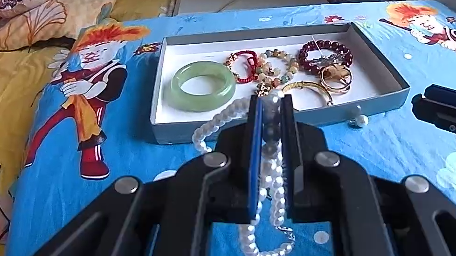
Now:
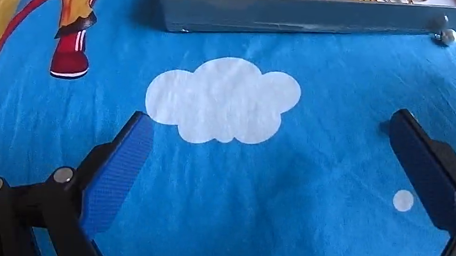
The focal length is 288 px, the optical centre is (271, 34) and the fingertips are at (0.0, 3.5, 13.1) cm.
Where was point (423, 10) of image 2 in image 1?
[336, 107]
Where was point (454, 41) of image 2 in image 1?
[366, 123]
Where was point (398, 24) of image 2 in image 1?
[318, 120]
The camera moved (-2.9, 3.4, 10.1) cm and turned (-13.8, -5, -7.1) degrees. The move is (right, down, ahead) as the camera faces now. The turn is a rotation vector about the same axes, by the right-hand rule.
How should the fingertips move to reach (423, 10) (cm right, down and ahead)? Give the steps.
Match in image 1: (336, 107)
Lens distortion: too large to triangulate
Estimated depth ≈ 19.3 cm
Right of the camera ≈ 11.2 cm
Down from the camera ≈ -1.7 cm
Offset = (right, down, depth) - fingertips = (11.2, -1.7, 19.3) - (0.0, 3.5, 13.1) = (11.2, -5.2, 6.2) cm
Would the fingertips close on that exact spot? no
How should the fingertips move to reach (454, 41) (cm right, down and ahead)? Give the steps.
Match in image 1: (366, 123)
Lens distortion: too large to triangulate
Estimated depth ≈ 20.3 cm
Right of the camera ≈ 15.1 cm
Down from the camera ≈ 0.6 cm
Offset = (right, down, depth) - fingertips = (15.1, 0.6, 20.3) - (0.0, 3.5, 13.1) = (15.1, -2.9, 7.2) cm
Would the fingertips close on that exact spot? no
